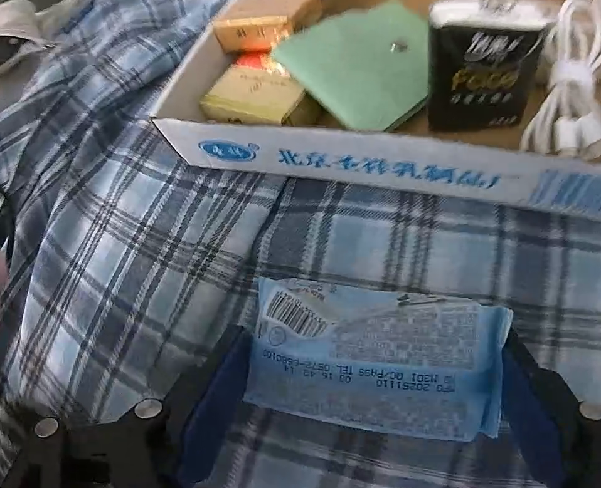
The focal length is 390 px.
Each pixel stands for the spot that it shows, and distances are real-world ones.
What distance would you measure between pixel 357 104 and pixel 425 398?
0.126 meters

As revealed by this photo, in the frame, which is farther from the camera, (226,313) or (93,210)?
(93,210)

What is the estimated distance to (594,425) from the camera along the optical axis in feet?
0.190

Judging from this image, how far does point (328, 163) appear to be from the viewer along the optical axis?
0.161 metres

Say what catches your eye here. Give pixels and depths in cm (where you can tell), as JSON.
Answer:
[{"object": "green pouch", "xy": [362, 66], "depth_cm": 17.2}, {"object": "white cable", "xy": [575, 88]}, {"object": "light blue wet-wipe pack", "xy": [377, 367], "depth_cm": 10.1}, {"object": "box", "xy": [418, 176], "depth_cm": 14.8}, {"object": "black tissue pack", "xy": [481, 69], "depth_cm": 13.2}]

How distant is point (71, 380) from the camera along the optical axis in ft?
0.579

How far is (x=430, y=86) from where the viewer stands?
0.490 feet

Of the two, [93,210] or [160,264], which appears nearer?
[160,264]

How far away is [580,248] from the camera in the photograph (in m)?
0.130

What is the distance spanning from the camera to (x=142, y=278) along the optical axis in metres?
0.189

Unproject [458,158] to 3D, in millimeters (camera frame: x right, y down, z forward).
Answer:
(56, -31, 128)

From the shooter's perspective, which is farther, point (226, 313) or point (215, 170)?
point (215, 170)

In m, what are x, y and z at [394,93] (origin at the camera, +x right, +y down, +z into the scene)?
(0.043, -0.071, 0.168)

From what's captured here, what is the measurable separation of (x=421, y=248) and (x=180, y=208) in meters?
0.124

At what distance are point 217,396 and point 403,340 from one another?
0.052 m

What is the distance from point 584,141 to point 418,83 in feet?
0.278

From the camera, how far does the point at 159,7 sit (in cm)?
30.7

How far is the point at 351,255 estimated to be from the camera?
0.160 m
